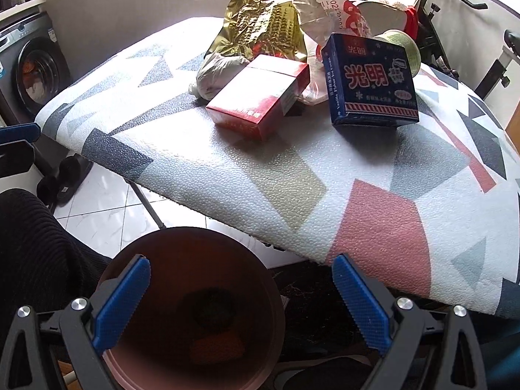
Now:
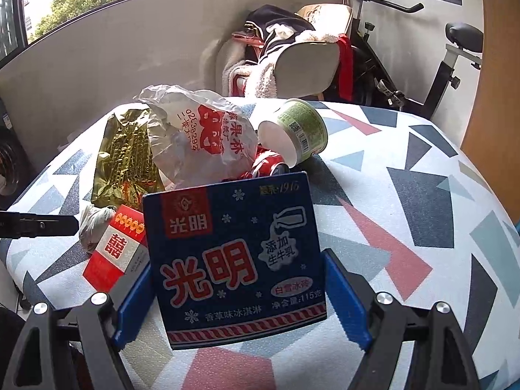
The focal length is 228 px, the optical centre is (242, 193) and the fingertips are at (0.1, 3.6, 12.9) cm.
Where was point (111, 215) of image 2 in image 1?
[246, 61]
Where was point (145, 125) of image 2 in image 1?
[287, 3]
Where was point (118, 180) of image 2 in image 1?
[247, 40]
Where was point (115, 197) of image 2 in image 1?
[244, 53]
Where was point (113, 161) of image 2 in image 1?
[241, 26]
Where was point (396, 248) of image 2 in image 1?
[472, 157]
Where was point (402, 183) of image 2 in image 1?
[468, 123]
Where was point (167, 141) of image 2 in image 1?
[317, 15]
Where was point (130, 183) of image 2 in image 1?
[263, 43]
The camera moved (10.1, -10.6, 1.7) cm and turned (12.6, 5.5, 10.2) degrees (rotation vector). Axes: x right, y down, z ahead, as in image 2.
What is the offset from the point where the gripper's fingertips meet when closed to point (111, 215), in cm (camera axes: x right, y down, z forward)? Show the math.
In image 1: (246, 61)
Lens distortion: too large to triangulate
Depth ≈ 20.9 cm
Right of the camera ≈ -13.7 cm
Down from the camera ≈ 2.3 cm
Offset = (right, down, depth) - fingertips = (-13.7, 2.3, 20.9) - (0.1, 3.6, 12.9) = (-13.8, -1.3, 8.0) cm
If I closed now, would that point be between the fingertips? no
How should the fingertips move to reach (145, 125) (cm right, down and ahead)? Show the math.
In image 1: (287, 3)
Lens distortion: too large to triangulate
Depth ≈ 23.3 cm
Right of the camera ≈ -10.9 cm
Down from the camera ≈ -7.6 cm
Offset = (right, down, depth) - fingertips = (-10.9, -7.6, 23.3) - (0.1, 3.6, 12.9) = (-11.0, -11.2, 10.4) cm
If I closed now, would that point be between the fingertips? no
